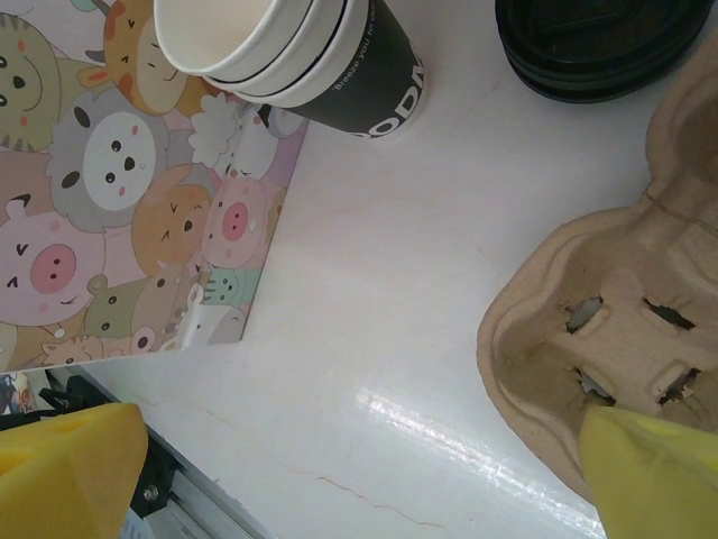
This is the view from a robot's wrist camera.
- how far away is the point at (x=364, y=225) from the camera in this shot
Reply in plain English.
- From the viewpoint of this photo, the point at (x=364, y=225) is 30.5 centimetres away.
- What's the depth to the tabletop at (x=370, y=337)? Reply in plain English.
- In camera coordinates, the tabletop at (x=370, y=337) has a depth of 29.8 centimetres.
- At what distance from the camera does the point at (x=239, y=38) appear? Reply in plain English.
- The camera depth at the point at (x=239, y=38) is 23.0 centimetres.
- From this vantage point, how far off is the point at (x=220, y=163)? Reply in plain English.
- The range from the camera to the point at (x=220, y=163) is 28.4 centimetres.
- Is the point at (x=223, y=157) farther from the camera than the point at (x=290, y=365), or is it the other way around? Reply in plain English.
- Between the point at (x=223, y=157) and the point at (x=290, y=365), the one lying at greater depth is the point at (x=290, y=365).
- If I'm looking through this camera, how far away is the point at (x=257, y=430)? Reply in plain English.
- Relative to the camera, the point at (x=257, y=430) sits at a depth of 35.1 centimetres.
